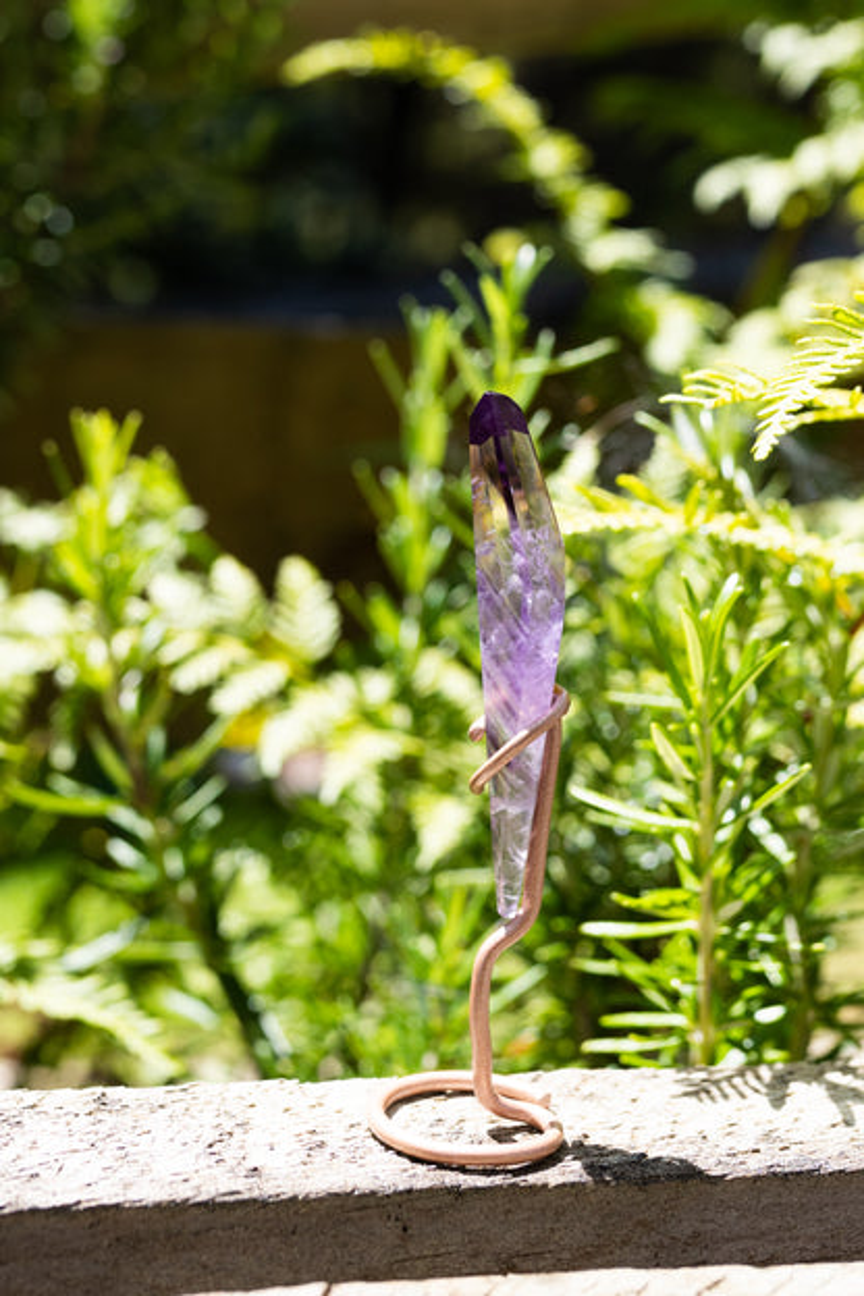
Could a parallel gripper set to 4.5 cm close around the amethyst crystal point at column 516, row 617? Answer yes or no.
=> yes
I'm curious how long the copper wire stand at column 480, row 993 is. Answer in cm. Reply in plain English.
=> Maybe 12.0 cm.
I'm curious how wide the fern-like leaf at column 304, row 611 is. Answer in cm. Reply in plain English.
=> That'd be about 2.3 cm.
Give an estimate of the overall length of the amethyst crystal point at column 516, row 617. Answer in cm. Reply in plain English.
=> around 12.2 cm
